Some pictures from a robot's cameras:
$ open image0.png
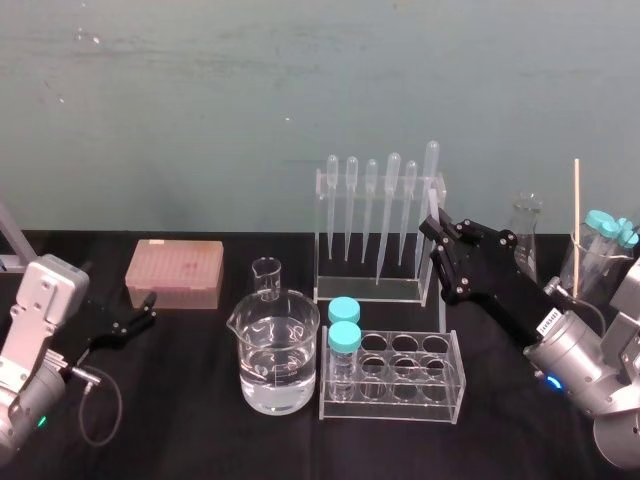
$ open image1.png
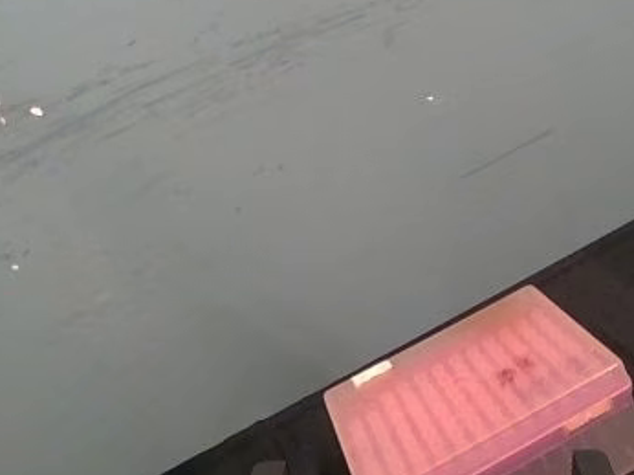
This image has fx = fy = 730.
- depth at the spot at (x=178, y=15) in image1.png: 601 millimeters
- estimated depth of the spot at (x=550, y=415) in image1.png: 280 millimeters
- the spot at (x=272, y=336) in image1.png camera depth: 717 millimeters
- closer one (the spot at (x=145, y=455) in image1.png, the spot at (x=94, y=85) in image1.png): The spot at (x=94, y=85) in image1.png
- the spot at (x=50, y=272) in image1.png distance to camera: 655 millimeters
